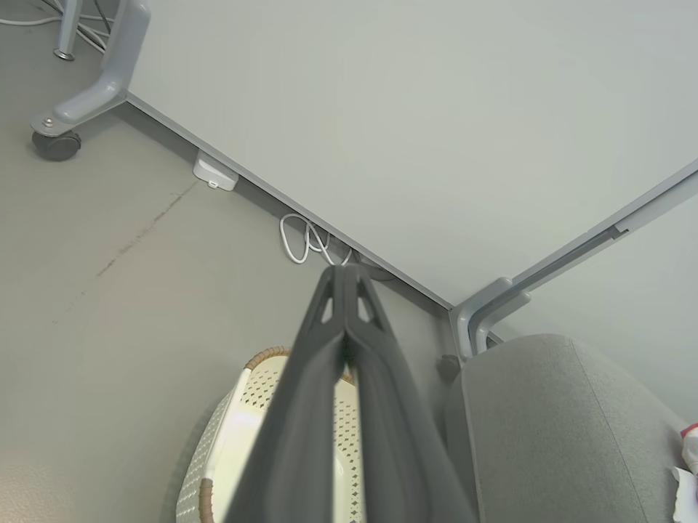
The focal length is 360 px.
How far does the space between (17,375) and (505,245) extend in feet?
2.90

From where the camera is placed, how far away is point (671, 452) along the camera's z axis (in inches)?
19.65

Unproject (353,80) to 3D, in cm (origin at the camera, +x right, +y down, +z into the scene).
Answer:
(0.9, -32.7, 62.3)

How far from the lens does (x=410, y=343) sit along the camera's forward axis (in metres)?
0.90

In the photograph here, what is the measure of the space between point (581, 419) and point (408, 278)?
491 millimetres

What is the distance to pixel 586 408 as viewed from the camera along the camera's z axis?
520mm

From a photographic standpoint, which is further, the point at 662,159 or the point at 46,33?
the point at 46,33

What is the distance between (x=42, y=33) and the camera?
74.2 centimetres

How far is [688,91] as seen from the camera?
1.873ft

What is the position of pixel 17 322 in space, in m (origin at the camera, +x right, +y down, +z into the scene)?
(-0.414, 0.076, 0.433)

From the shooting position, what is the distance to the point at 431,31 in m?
0.56

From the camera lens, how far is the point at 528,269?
865mm

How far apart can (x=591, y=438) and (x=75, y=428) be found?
0.67 meters

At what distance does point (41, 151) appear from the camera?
1.864 feet

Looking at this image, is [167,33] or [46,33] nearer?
[167,33]

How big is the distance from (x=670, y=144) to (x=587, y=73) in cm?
23.5

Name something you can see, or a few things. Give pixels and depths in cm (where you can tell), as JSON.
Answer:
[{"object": "basket", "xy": [227, 436]}, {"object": "seat", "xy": [544, 420], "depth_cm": 54.3}]

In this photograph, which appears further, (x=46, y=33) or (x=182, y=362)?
(x=46, y=33)
